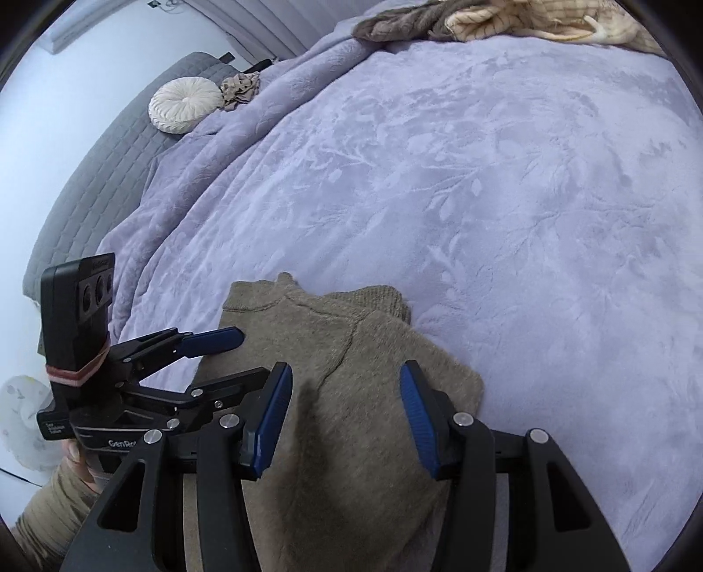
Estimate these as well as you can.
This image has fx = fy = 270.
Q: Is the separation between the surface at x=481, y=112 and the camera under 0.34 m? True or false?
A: true
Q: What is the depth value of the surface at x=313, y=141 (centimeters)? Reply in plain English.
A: In this image, the depth of the surface at x=313, y=141 is roughly 31.7 cm.
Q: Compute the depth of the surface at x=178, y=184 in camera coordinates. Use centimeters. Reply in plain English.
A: The surface at x=178, y=184 lies at roughly 46.0 cm from the camera.
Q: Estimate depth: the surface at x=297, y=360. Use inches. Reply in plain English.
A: Seen from the camera, the surface at x=297, y=360 lies at a depth of 6.0 in.
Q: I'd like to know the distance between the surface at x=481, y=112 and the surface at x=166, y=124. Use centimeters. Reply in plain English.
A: In the real scene, the surface at x=481, y=112 and the surface at x=166, y=124 are separated by 126.9 cm, point to point.
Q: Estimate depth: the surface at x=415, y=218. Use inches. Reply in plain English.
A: Along the camera's viewing axis, the surface at x=415, y=218 is 7.4 in out.
